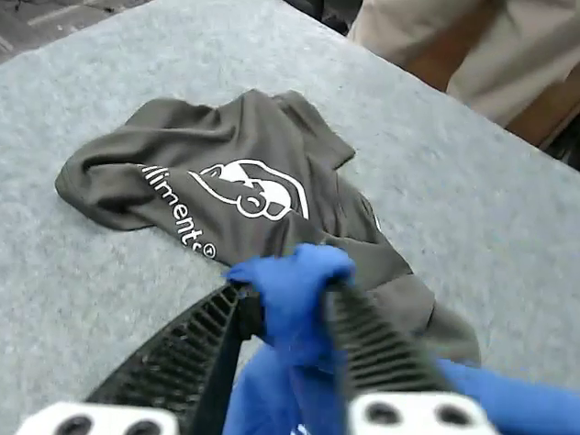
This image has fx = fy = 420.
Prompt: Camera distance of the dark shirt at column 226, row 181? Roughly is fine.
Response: about 36 centimeters

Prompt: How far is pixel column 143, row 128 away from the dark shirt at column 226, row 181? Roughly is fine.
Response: about 10 centimeters

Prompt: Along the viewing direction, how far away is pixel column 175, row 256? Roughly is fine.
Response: about 34 centimeters

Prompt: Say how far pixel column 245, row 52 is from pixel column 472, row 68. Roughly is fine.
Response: about 44 centimeters

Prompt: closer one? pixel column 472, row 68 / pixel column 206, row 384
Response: pixel column 206, row 384

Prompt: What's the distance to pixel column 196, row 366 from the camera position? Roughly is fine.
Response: about 9 centimeters

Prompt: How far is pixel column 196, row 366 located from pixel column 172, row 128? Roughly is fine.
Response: about 33 centimeters

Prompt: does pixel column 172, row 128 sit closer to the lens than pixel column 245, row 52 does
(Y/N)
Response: Y

